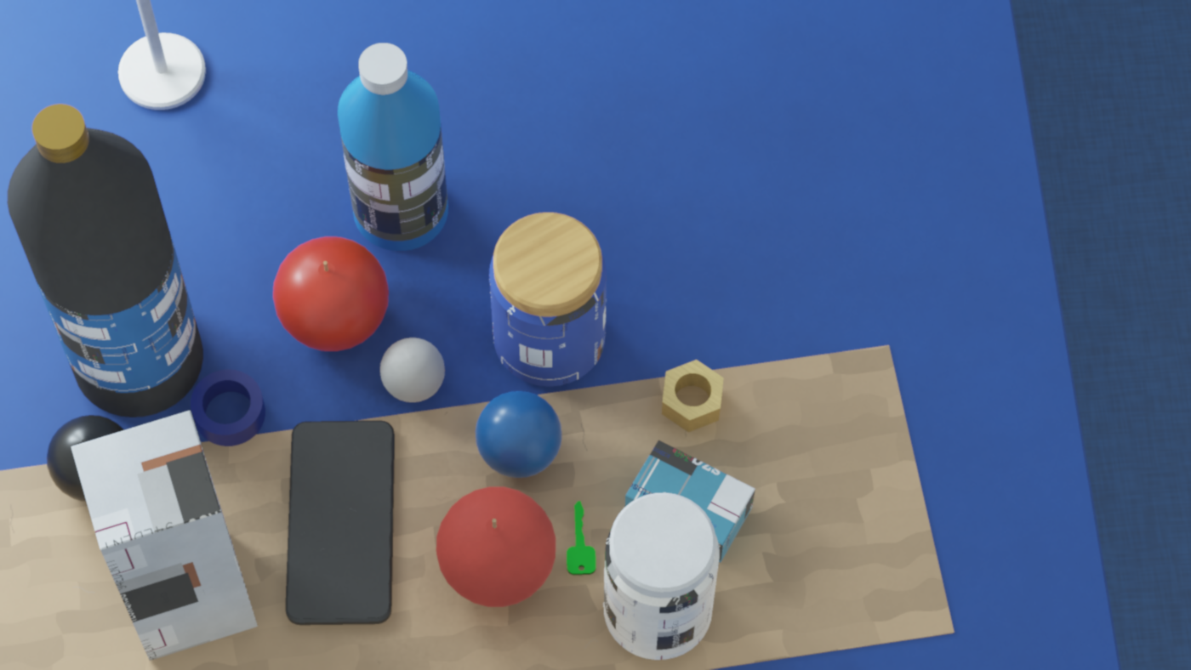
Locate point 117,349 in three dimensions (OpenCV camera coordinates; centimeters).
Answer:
(-30.2, 0.9, 171.2)

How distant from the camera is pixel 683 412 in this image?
1.787 meters

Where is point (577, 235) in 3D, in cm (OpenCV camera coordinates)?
(-1.2, -6.4, 173.4)

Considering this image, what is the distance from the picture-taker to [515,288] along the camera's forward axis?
1.717 meters

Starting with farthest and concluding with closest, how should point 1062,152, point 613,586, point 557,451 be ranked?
point 1062,152, point 557,451, point 613,586

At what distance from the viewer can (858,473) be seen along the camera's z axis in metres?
1.791

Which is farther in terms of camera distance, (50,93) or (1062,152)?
(1062,152)

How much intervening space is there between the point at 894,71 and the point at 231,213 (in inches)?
18.84

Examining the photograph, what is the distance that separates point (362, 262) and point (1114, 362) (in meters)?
1.026

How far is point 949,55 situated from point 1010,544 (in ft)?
1.226

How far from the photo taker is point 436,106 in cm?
175.4

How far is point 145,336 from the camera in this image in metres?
1.710

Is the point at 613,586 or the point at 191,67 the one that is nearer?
the point at 613,586

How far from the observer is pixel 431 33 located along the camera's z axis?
1.938 meters

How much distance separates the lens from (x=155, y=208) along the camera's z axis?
1.622 metres

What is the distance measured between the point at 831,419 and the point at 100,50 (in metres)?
0.585

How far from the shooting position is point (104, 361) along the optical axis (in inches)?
68.05

